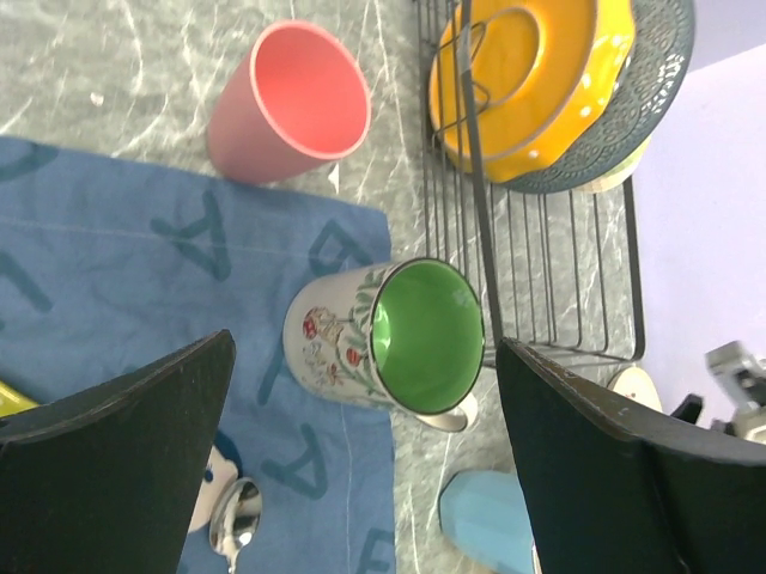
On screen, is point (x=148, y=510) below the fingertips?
yes
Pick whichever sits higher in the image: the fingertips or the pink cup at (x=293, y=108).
the pink cup at (x=293, y=108)
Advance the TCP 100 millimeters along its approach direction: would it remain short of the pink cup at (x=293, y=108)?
yes
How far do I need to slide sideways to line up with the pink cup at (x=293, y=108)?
left by 58 millimeters
